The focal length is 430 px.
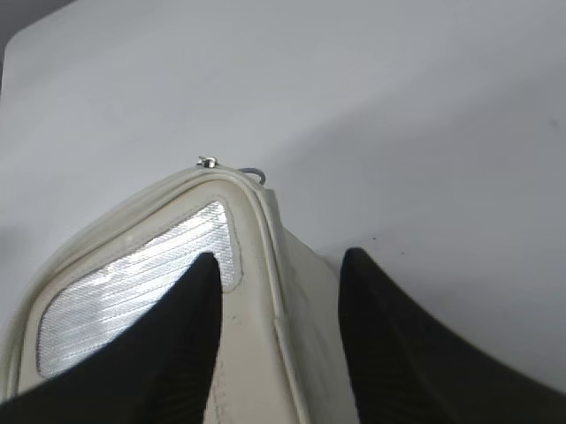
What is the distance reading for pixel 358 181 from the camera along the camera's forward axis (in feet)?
1.062

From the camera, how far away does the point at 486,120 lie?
307 millimetres

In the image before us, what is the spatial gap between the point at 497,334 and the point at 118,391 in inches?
9.41

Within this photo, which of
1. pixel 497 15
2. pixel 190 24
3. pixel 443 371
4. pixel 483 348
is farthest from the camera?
pixel 190 24

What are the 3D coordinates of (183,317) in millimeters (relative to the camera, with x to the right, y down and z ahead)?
(-20, 24, 85)

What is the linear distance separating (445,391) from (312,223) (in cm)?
26.2

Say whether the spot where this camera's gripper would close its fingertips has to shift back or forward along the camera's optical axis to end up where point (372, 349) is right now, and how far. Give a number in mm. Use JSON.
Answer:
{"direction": "back", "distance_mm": 33}

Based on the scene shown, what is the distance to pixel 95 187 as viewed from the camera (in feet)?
1.409

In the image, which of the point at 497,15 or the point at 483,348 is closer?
the point at 483,348

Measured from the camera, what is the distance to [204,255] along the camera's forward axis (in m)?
0.113

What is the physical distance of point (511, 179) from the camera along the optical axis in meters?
0.282

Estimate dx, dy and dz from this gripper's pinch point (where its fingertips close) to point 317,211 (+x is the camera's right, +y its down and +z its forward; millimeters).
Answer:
(25, -14, 205)

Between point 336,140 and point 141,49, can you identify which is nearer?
point 336,140

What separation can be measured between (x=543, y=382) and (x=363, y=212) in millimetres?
143

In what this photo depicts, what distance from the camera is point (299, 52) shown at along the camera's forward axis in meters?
0.407

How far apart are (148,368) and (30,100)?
0.581m

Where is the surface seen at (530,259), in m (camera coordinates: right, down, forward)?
(0.144, 0.037, 0.258)

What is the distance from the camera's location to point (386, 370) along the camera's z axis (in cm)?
7.8

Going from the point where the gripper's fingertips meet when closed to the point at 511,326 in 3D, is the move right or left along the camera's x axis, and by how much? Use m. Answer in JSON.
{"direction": "right", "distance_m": 0.128}

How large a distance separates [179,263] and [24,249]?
33.1 cm

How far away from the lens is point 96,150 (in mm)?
453

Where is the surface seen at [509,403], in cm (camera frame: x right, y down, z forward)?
(2.9, 2.7, 5.7)

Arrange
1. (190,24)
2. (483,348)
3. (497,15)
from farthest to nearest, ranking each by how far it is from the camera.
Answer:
(190,24) > (497,15) > (483,348)

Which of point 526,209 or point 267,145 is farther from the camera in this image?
point 267,145

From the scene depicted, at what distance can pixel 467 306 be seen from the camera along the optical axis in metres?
0.259

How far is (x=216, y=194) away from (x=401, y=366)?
117 millimetres

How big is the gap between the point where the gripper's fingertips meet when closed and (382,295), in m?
0.037
